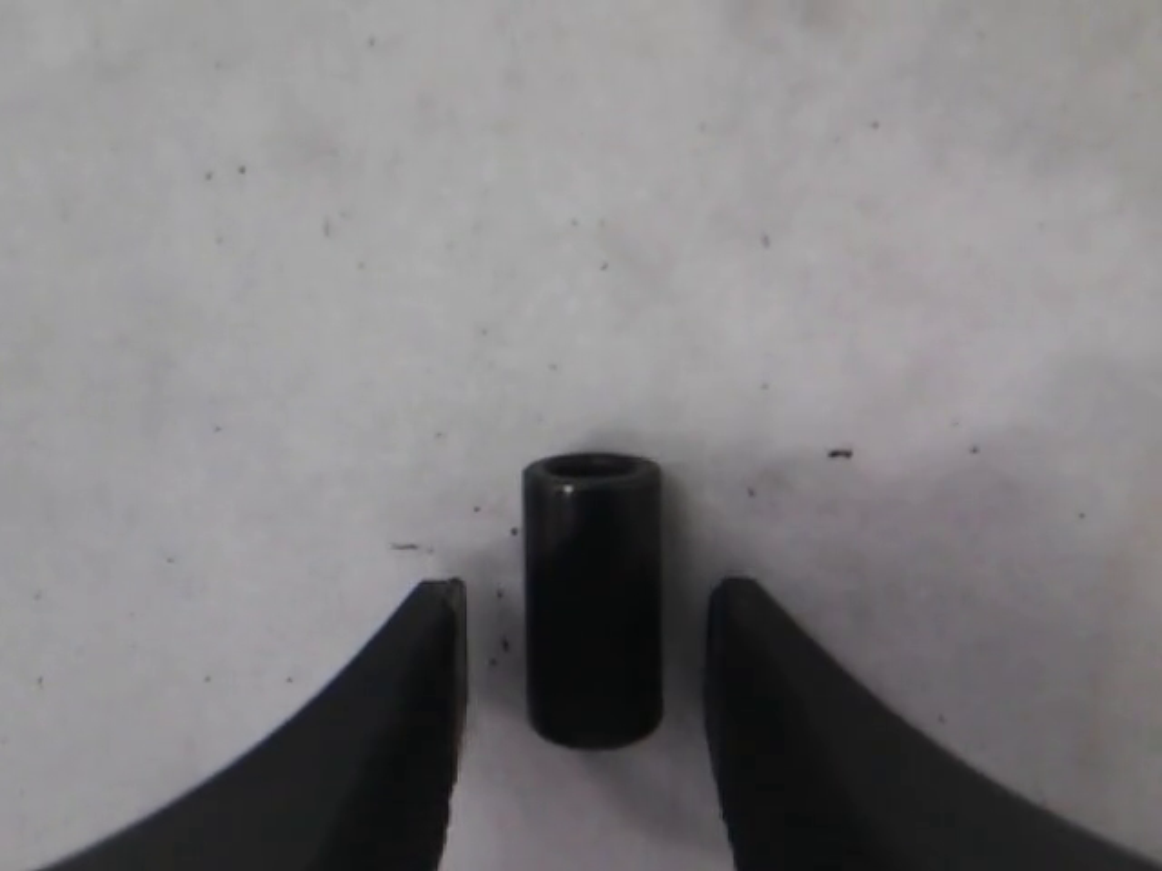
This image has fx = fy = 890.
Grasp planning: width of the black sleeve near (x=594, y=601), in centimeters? I'd say 1.7 centimeters.
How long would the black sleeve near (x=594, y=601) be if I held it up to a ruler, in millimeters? close to 37 millimeters
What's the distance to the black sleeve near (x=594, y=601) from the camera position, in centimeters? Roughly 10.7 centimeters from the viewpoint.
